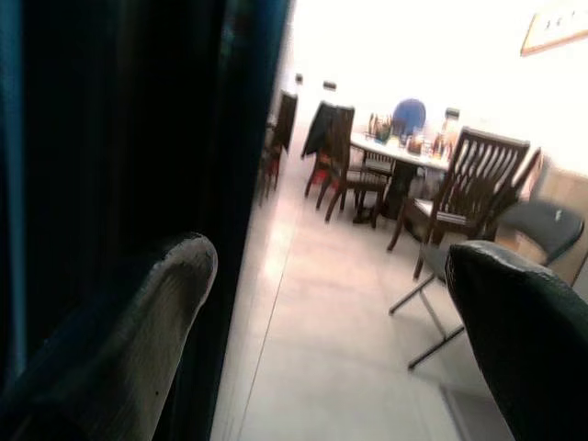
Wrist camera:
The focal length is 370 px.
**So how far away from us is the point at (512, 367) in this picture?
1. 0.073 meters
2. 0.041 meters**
1

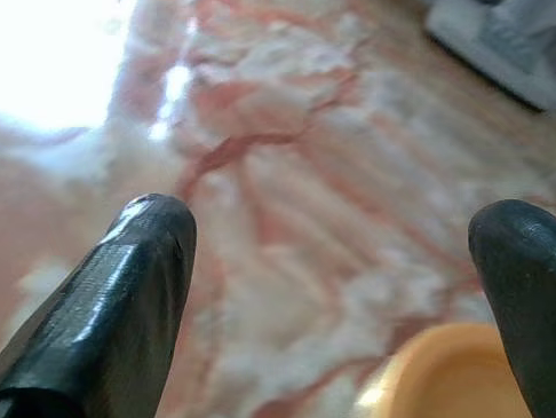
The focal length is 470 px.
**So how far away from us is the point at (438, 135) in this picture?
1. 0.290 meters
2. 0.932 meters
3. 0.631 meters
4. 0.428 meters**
4

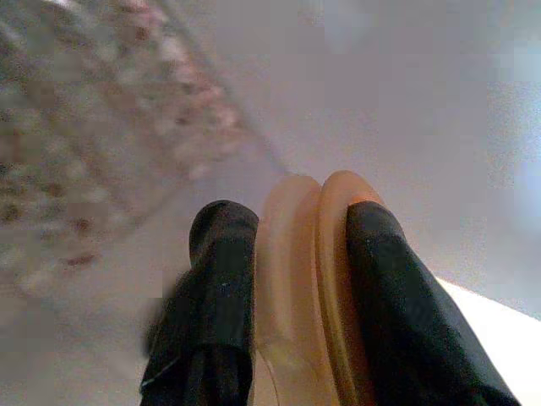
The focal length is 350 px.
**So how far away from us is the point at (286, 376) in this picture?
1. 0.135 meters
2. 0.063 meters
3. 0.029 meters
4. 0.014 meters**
2

